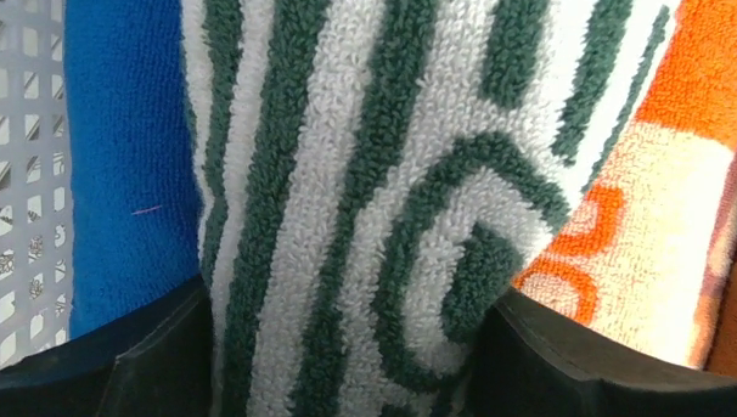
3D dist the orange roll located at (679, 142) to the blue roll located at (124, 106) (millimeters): 158
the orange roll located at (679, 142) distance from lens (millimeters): 161
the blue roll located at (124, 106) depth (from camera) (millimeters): 122
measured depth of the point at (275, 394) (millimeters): 107
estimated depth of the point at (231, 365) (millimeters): 107
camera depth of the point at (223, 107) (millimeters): 90
